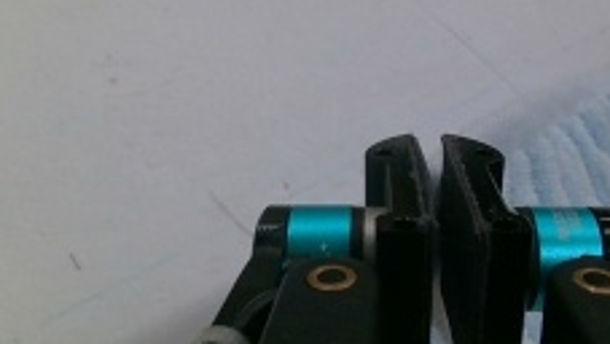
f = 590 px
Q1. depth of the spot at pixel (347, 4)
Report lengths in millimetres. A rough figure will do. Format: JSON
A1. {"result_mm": 267}

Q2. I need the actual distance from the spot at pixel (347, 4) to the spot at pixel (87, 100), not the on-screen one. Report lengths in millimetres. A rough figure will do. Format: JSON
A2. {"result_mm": 125}

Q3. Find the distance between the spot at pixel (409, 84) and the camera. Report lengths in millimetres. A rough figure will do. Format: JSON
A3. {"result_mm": 239}

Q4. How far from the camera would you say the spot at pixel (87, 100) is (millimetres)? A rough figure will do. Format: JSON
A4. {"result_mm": 202}

